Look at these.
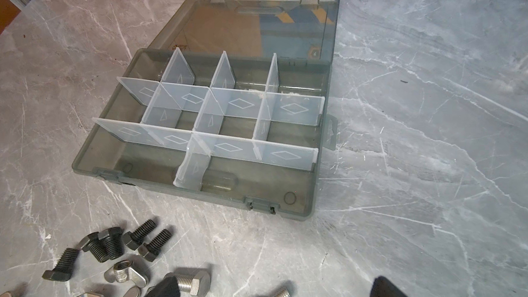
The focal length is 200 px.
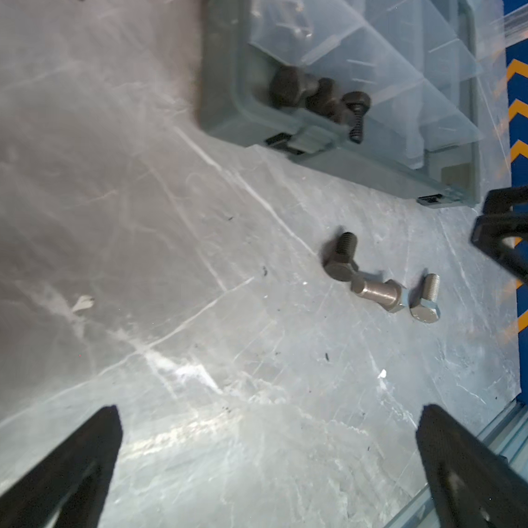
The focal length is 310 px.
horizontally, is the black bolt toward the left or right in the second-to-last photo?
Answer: left
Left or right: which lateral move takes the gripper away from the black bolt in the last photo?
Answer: left
